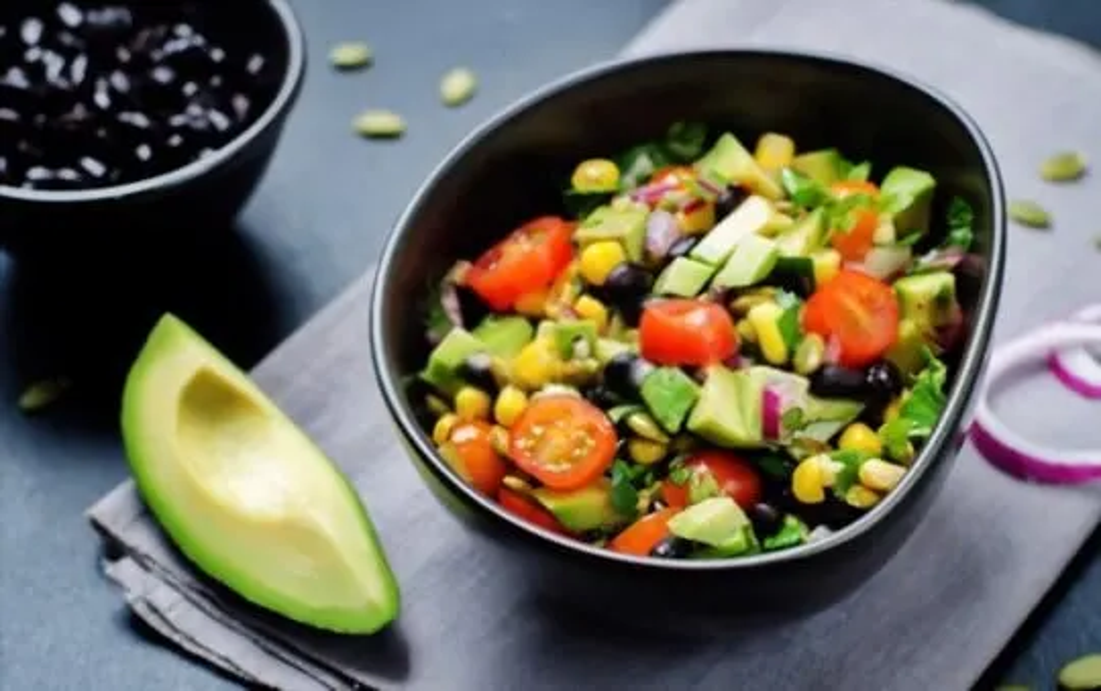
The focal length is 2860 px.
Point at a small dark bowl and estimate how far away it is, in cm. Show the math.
Position in the image: (610, 125)
Endpoints: (543, 577), (812, 58)
Apparent size = √((812 - 543)² + (577 - 58)²) = 585 px
Real size ≈ 14.7 cm
Distance = focal length × real size / apparent size = 2860 × 14.7 / 585 = 71.9 cm
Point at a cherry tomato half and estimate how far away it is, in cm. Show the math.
Position in the image: (563, 441)
Endpoints: (510, 435), (614, 447)
Apparent size = √((614 - 510)² + (447 - 435)²) = 105 px
Real size ≈ 2.4 cm
Distance = focal length × real size / apparent size = 2860 × 2.4 / 105 = 65.4 cm
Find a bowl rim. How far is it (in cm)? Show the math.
Position in the image: (755, 561)
Endpoints: (370, 347), (1000, 292)
Apparent size = √((1000 - 370)² + (347 - 292)²) = 632 px
Real size ≈ 14.2 cm
Distance = focal length × real size / apparent size = 2860 × 14.2 / 632 = 64.3 cm
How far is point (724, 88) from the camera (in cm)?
73.6
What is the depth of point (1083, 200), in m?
0.77
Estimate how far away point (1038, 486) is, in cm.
70.6
